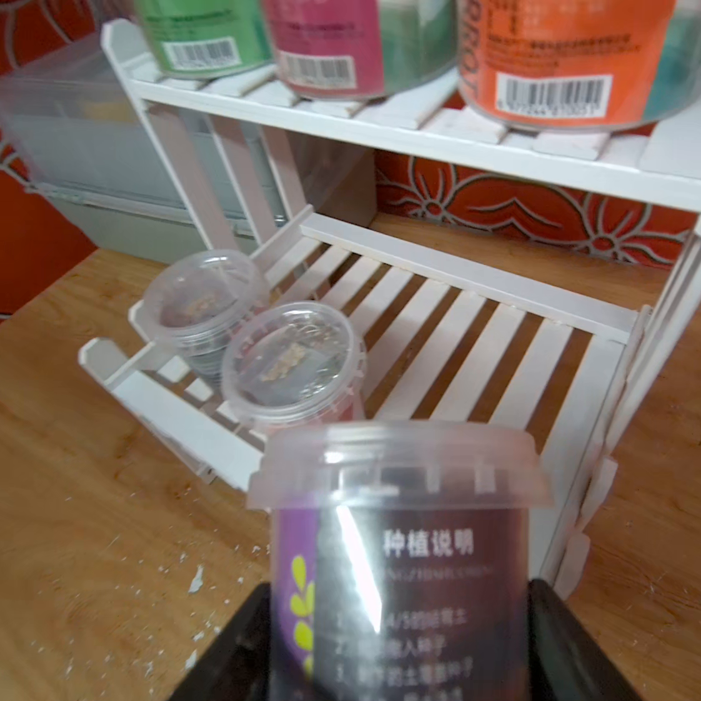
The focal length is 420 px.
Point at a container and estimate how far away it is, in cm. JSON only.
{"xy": [398, 503], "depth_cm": 6.9}
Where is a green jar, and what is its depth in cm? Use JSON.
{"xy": [207, 37], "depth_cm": 18.6}
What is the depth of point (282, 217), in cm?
40.2
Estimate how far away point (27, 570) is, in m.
0.36
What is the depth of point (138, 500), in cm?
38.7
